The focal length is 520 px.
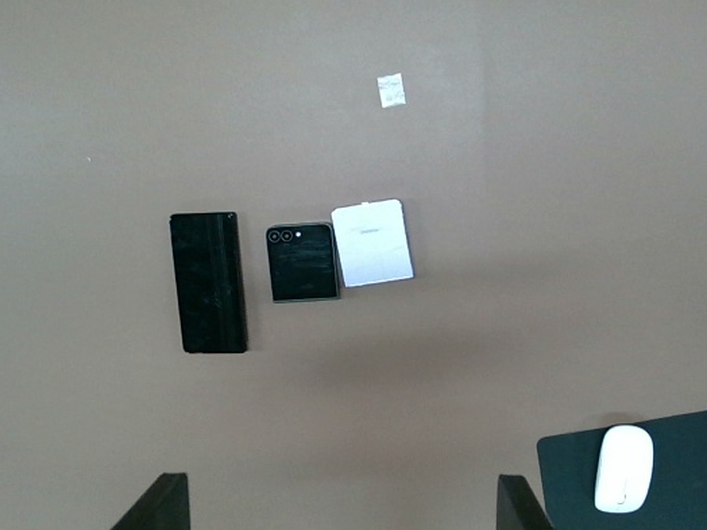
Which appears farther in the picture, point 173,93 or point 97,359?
point 97,359

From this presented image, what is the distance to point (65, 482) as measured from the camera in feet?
2.130

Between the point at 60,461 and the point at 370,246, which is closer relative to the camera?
the point at 370,246

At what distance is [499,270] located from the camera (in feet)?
1.824

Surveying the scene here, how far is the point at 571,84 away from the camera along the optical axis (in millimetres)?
515

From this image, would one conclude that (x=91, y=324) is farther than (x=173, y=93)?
Yes

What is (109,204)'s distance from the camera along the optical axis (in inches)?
22.89

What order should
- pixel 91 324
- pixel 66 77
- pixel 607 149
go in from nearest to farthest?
pixel 607 149 → pixel 66 77 → pixel 91 324

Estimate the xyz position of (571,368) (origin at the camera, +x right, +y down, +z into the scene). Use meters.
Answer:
(0.244, 0.116, 0.568)

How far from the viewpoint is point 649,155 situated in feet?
1.707

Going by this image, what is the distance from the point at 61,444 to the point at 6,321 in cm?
16.2

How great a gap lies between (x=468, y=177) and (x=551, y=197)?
8.8 cm

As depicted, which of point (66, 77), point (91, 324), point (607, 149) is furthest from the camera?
point (91, 324)

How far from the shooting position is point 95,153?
0.571m

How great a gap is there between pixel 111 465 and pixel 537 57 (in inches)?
26.33

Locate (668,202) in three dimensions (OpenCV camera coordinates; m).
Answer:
(0.326, -0.064, 0.527)

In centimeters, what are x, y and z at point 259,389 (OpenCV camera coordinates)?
(-10.8, 14.4, 60.5)

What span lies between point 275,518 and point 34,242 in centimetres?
42.8

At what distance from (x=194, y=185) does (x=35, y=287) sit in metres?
0.224

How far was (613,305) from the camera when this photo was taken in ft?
1.808

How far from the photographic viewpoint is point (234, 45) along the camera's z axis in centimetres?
53.7

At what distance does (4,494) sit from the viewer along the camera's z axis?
25.96 inches

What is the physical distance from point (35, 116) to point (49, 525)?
1.639 feet
